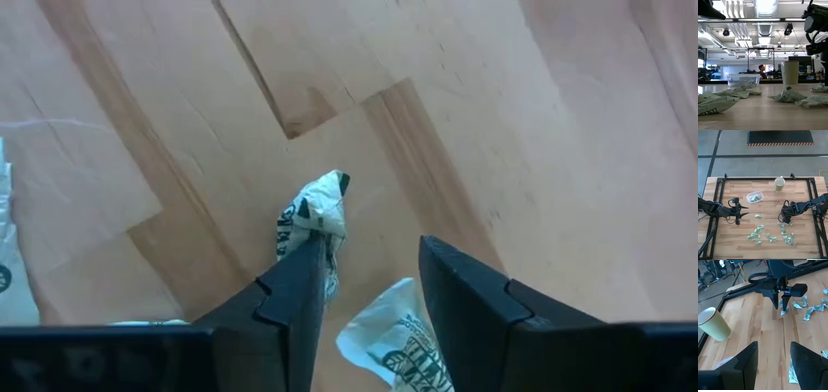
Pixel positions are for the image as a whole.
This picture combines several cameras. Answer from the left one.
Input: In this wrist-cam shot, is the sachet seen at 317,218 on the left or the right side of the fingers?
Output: Left!
